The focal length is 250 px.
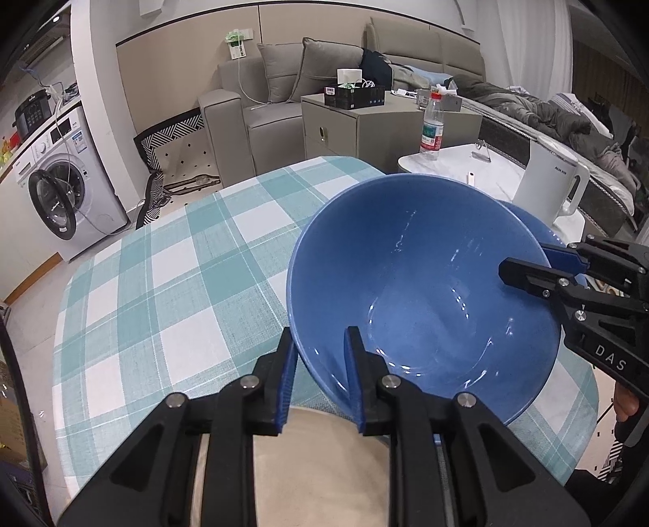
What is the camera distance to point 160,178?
148.1cm

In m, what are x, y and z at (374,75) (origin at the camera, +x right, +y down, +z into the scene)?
(0.309, -1.167, 1.140)

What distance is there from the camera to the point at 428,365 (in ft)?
0.551

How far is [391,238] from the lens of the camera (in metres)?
0.184

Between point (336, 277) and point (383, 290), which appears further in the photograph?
point (383, 290)

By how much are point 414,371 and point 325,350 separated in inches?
3.39

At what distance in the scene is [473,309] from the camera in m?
0.169

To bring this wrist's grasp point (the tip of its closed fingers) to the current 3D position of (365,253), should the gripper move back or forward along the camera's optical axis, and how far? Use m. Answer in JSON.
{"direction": "forward", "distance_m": 0.048}

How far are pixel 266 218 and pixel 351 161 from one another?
0.783 feet

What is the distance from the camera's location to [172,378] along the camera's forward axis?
20.8 centimetres

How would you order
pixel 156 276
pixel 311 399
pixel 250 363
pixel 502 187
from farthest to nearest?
1. pixel 502 187
2. pixel 156 276
3. pixel 250 363
4. pixel 311 399

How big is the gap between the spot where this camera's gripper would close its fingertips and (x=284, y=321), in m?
0.130

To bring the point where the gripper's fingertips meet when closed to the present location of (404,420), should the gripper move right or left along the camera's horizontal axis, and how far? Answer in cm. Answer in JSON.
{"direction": "right", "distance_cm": 2.3}

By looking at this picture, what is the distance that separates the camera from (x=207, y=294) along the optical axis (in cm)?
27.9

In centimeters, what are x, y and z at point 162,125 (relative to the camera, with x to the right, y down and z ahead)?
(-115.1, -103.4, 128.1)

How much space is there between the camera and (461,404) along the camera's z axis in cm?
6.2

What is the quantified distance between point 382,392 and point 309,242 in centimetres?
9.2

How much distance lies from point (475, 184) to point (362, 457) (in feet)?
2.394

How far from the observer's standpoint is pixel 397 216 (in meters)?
0.177

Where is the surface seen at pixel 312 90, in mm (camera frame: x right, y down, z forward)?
(-62, -1075, 1216)

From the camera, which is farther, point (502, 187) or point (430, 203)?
point (502, 187)

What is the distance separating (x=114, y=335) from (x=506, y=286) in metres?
0.430

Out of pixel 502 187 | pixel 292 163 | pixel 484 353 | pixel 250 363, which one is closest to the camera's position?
pixel 484 353

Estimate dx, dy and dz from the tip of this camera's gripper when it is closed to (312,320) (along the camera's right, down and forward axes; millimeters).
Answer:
(-5, -8, -2)

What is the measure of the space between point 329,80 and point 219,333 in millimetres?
1519

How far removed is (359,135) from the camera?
66.3 centimetres
